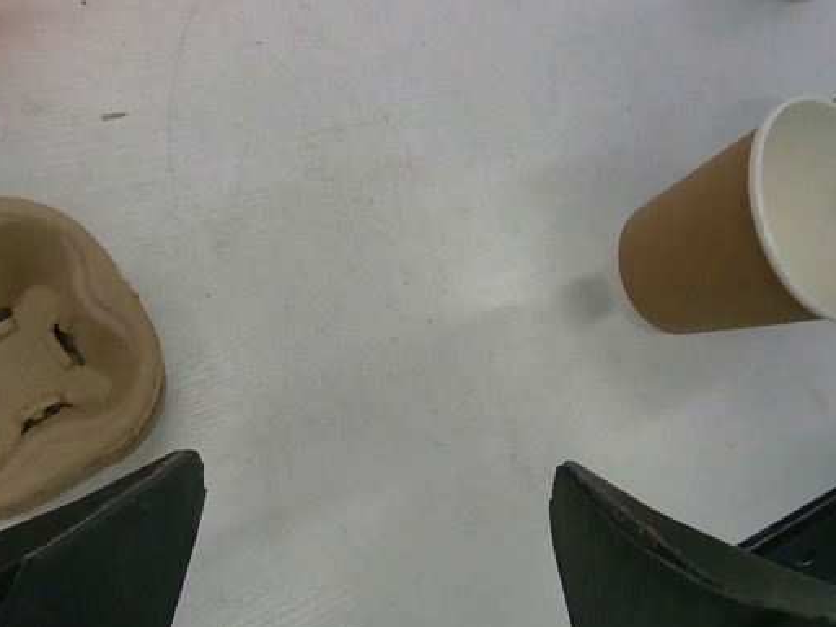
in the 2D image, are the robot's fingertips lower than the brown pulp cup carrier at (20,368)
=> Yes.
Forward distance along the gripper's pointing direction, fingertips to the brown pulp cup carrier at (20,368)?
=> About 3.6 inches.
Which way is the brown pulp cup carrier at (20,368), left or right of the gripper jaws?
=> Left.
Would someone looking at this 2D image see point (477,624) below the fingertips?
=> Yes.
